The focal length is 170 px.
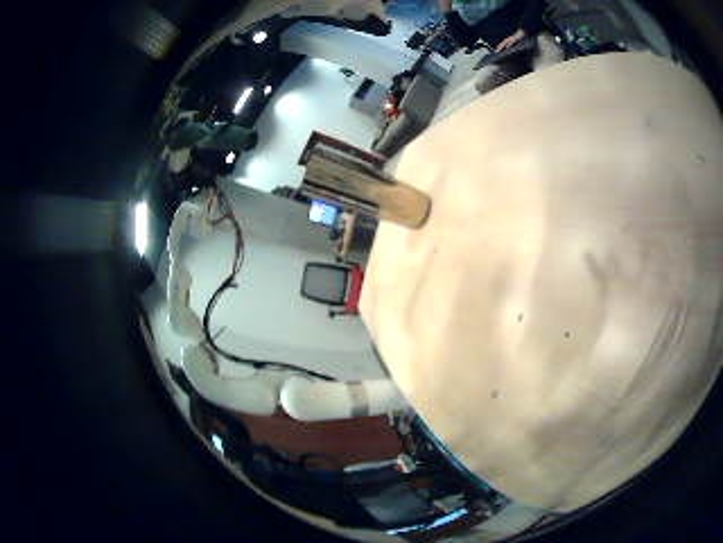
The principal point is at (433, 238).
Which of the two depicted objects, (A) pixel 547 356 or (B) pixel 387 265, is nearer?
(A) pixel 547 356

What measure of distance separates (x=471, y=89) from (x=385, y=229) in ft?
7.42

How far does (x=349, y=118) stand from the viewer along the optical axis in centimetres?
299.6

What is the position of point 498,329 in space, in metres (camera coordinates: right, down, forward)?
(0.082, 0.116, 0.195)

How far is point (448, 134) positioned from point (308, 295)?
1.95 m

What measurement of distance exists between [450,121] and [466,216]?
349mm

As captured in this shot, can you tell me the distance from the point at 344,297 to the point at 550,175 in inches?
77.96

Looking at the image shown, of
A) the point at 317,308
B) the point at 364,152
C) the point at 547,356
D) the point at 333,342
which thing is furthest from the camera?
the point at 364,152

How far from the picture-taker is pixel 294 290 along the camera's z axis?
65.77 inches

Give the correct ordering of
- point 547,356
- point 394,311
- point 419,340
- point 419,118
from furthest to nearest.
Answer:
point 419,118, point 394,311, point 419,340, point 547,356

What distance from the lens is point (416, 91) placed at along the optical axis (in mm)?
2058

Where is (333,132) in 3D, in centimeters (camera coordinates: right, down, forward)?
(-214.7, -226.2, 287.9)

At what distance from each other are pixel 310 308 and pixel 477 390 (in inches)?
89.55

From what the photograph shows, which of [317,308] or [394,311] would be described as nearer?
[394,311]

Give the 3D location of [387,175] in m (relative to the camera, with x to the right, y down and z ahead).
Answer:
(-0.102, -0.138, 0.346)

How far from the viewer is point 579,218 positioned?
0.15m

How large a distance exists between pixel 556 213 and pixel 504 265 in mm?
93

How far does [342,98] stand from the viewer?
2.81 metres

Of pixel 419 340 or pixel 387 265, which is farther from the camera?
pixel 387 265

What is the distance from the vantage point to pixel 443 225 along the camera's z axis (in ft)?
1.13

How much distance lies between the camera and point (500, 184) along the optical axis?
25.4 cm

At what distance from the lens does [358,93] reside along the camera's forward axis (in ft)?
8.64

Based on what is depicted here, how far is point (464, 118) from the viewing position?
38.9cm
